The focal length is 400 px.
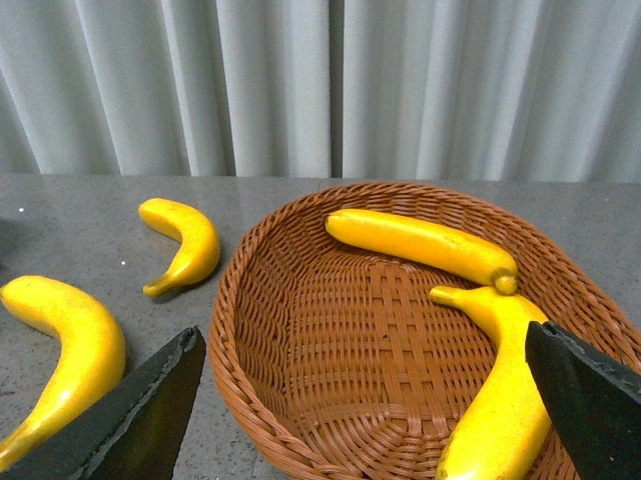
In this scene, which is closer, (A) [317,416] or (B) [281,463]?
(B) [281,463]

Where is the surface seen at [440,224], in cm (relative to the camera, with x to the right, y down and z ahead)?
(12.2, -2.1, 40.8)

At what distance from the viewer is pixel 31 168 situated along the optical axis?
678 mm

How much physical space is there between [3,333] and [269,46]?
18.82 inches

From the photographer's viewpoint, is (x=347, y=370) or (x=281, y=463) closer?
(x=281, y=463)

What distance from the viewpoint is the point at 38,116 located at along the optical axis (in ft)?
1.998

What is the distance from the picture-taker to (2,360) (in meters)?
0.304

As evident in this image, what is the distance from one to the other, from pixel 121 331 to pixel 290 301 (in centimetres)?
13.3

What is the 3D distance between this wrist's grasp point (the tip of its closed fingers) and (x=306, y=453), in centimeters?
9.3

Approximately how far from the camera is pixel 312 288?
0.361 m

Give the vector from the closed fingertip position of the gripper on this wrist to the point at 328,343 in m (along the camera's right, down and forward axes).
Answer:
(-0.003, 0.052, 0.202)

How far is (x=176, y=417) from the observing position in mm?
73

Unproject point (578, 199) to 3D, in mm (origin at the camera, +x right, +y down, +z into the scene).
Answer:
(366, -65, 563)

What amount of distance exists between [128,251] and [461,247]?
0.350 m

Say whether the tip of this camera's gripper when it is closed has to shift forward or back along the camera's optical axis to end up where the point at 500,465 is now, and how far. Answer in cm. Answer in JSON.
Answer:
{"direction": "forward", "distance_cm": 8.4}

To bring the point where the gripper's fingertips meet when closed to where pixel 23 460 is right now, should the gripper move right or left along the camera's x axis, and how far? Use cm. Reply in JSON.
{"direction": "left", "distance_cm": 5.3}

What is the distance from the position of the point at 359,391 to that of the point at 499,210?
21.8cm

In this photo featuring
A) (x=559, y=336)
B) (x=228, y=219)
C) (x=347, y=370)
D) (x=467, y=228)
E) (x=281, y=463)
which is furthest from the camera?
(x=228, y=219)

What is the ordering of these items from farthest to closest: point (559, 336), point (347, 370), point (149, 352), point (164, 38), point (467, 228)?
point (164, 38) → point (467, 228) → point (149, 352) → point (347, 370) → point (559, 336)

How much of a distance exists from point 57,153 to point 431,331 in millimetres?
653

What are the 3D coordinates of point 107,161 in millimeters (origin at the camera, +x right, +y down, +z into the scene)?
(-368, -144, 684)

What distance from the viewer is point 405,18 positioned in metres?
0.543

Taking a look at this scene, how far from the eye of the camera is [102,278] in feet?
1.305

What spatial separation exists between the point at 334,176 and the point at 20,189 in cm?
48.9

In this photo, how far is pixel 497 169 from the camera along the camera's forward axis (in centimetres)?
62.5

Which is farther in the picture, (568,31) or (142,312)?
(568,31)

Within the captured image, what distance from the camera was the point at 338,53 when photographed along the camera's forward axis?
567mm
